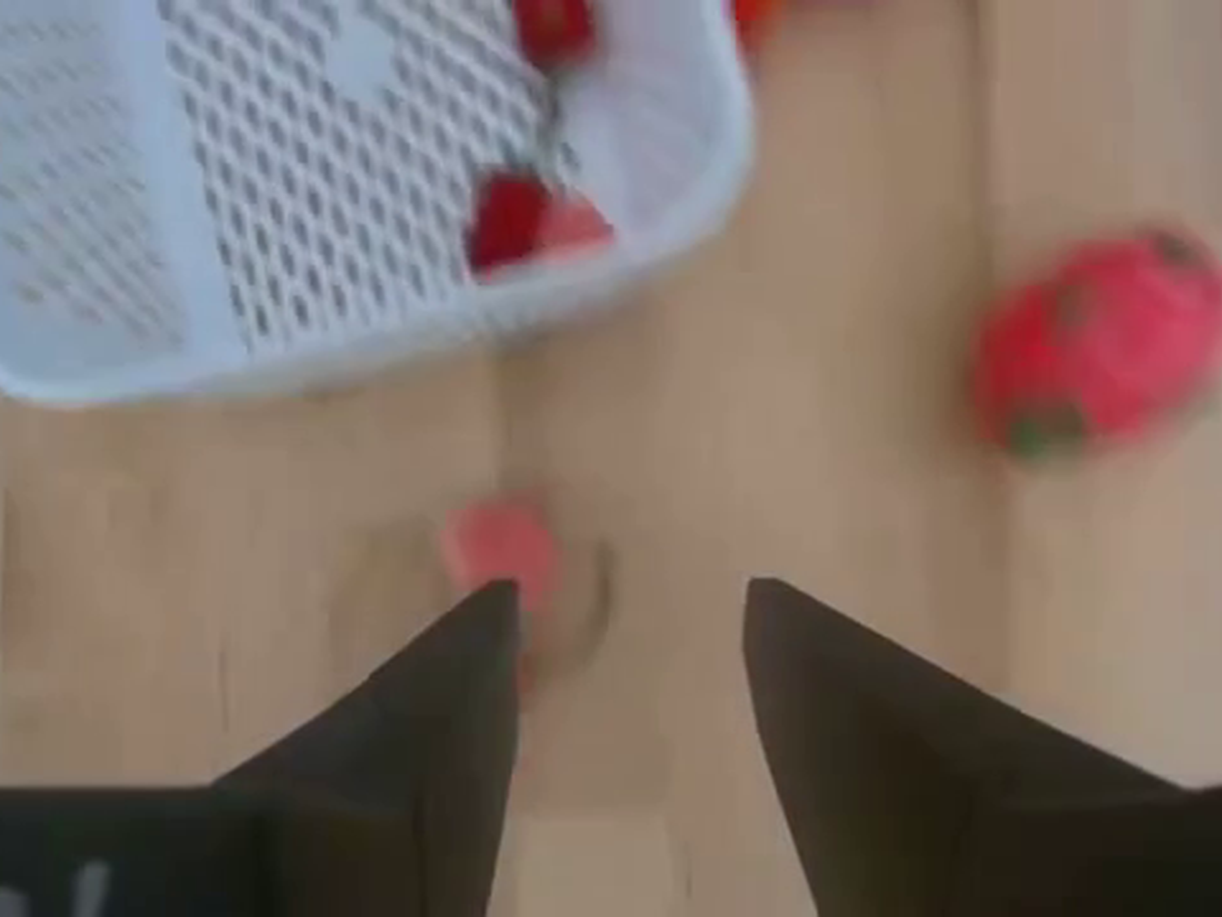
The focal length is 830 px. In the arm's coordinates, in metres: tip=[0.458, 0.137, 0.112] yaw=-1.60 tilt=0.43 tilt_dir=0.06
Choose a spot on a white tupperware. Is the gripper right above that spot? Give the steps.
White tupperware: pixel (67, 233)
Spot straight below the gripper: (625, 562)
Offset right in the image ≈ -0.144 m
Offset up in the image ≈ 0.085 m
Image right, in the arm's axes = (cos(yaw), sin(yaw)) = (cos(-1.60), sin(-1.60)) = (-0.029, -1.000)
Image up, in the arm's axes = (-sin(yaw), cos(yaw)) = (1.000, -0.029)
Move = offset right × image right + offset up × image up = -0.144 × (-0.029, -1.000) + 0.085 × (1.000, -0.029) = (0.089, 0.142) m
New position = tip + move = (0.458, 0.137) + (0.089, 0.142) = (0.547, 0.279) m
Length of the move = √(0.089² + 0.142²) = 0.168 m
Lined up (within 0.02 m)? 0.168 ≥ 0.02, so no
